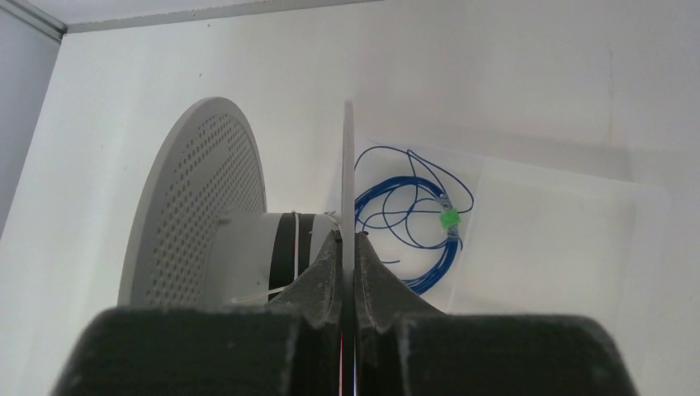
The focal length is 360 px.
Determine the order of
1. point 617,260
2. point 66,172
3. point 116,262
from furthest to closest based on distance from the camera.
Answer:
point 66,172 > point 116,262 > point 617,260

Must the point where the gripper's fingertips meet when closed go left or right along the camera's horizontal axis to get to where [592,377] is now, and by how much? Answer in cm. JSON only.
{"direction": "right", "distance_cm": 2.2}

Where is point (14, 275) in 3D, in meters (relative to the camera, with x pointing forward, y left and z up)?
(0.574, 0.551, -0.127)

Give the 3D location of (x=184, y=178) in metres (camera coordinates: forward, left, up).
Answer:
(0.131, 0.062, 0.007)

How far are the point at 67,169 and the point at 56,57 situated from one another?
29.0 cm

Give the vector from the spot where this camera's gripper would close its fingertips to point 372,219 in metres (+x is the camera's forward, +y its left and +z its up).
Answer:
(0.257, -0.024, -0.008)

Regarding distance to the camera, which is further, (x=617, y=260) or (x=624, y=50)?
(x=624, y=50)

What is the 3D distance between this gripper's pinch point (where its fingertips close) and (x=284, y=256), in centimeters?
3.2

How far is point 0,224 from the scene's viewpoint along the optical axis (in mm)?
614

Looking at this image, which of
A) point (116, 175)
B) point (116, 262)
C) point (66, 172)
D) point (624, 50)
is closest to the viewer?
point (624, 50)

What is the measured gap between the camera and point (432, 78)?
42.5 cm

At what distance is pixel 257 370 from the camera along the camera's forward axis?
0.03 meters

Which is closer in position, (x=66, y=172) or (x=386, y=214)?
(x=386, y=214)

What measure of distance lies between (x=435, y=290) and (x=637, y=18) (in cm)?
35.6

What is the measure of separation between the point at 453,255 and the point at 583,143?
0.572 ft

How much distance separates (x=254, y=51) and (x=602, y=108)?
1.464 ft

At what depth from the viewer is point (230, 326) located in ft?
0.11

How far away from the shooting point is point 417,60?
0.44 metres

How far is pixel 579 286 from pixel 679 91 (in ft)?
0.71

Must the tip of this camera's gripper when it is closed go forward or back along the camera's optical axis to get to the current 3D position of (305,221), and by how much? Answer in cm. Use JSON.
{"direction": "forward", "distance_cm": 2.2}

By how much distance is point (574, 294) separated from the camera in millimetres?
334

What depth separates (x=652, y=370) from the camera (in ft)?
1.00

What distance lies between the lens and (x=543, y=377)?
1.18 inches

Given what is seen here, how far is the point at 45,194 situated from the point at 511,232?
718mm

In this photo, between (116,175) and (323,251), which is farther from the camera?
(116,175)

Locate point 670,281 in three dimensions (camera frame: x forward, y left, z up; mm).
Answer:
(315, -284, -75)

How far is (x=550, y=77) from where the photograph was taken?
0.38 m
